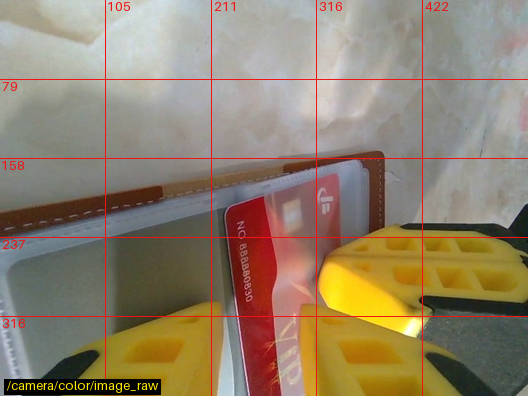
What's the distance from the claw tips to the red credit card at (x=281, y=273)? 2.0 centimetres
